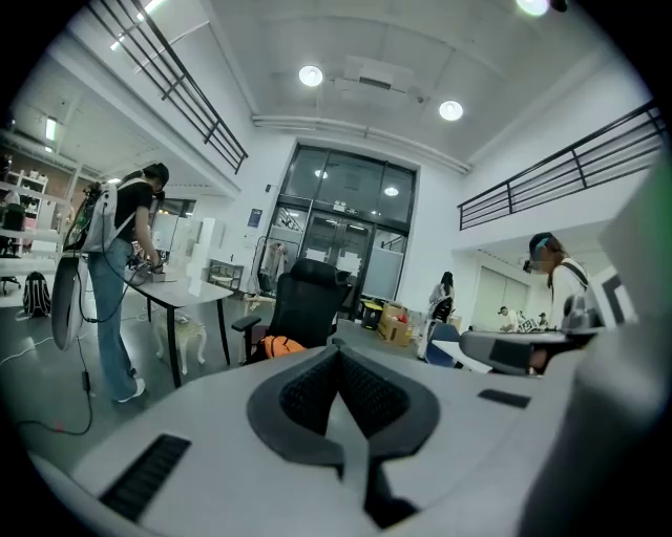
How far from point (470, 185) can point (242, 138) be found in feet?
20.670

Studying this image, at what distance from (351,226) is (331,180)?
4.555 ft

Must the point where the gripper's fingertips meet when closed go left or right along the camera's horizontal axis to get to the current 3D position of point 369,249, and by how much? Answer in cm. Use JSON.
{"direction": "right", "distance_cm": 88.4}

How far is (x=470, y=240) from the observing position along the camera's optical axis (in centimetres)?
313.3

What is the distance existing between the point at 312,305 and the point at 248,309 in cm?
65.7

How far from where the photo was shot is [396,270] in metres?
3.897

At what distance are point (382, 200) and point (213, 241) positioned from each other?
14.447 ft

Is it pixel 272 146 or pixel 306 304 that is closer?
pixel 306 304

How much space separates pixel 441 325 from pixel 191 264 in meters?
4.874

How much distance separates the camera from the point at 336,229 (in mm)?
3885

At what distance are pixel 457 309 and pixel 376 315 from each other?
234.8 centimetres

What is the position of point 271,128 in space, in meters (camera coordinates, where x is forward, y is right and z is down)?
(3.577, -1.808, -4.135)

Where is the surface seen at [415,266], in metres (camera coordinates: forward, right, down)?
(3.570, 1.969, -0.053)

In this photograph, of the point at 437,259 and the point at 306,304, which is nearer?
the point at 306,304

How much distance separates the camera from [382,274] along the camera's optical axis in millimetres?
3902

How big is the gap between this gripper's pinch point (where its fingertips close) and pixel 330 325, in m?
1.099

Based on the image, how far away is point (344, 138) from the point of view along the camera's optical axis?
142.16 inches

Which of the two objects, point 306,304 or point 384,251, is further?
point 384,251

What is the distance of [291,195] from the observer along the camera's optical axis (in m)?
3.875

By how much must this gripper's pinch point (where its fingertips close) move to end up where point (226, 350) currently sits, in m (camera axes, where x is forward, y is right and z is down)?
(1.107, -0.998, 0.707)

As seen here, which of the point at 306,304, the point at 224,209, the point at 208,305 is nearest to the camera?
the point at 306,304

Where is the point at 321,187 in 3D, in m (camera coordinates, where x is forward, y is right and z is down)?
(3.938, -0.302, -2.180)

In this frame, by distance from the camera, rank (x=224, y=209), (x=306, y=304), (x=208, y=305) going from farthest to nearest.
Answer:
(x=224, y=209)
(x=208, y=305)
(x=306, y=304)

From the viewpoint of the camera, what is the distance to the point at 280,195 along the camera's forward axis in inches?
150.82

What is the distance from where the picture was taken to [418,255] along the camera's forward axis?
3.579m

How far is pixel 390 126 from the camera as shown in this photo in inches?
119.46

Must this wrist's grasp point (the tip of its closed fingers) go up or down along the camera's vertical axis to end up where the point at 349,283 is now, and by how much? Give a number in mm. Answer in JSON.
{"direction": "down", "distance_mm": 119}
